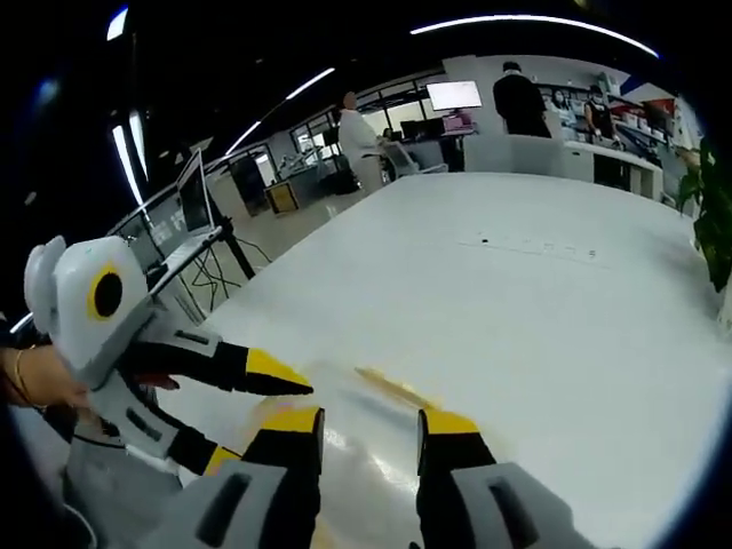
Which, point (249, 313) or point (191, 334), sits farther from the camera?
point (249, 313)

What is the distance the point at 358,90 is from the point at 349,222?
4.926m

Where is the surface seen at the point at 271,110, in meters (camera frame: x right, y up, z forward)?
(-1.902, 3.586, 3.472)

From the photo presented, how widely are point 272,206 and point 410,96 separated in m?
3.538

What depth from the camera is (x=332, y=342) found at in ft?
0.985

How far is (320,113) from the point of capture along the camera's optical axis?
14.049 feet

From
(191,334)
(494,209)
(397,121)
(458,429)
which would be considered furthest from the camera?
(397,121)

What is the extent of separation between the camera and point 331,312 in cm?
35.1

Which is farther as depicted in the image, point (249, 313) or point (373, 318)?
point (249, 313)

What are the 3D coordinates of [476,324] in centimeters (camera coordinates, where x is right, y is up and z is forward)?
(12.6, -3.8, 25.6)

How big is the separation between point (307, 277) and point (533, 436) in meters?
0.443

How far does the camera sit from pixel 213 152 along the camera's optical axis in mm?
4132

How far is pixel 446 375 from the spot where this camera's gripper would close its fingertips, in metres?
0.115

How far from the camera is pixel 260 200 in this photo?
16.819 ft

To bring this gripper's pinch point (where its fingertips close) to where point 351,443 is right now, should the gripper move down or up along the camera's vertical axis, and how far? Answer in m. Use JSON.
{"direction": "down", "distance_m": 0.082}

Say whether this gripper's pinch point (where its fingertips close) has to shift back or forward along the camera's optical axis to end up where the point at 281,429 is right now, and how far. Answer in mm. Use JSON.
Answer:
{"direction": "back", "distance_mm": 46}

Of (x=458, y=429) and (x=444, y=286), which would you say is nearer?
(x=458, y=429)

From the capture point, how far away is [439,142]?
3070 mm

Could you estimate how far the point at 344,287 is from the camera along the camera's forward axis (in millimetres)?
396

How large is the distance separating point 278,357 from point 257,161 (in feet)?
20.325

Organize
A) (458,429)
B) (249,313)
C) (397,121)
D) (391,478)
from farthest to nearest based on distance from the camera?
(397,121) > (249,313) > (391,478) > (458,429)

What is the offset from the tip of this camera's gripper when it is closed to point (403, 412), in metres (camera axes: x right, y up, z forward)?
(0.021, -0.056, 0.072)

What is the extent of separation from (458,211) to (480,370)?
1.444 feet

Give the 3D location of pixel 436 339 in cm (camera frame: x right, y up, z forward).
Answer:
(7.7, -5.4, 25.8)

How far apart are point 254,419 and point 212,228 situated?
531 millimetres

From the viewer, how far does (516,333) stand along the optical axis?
0.743 feet

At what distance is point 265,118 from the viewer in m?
3.782
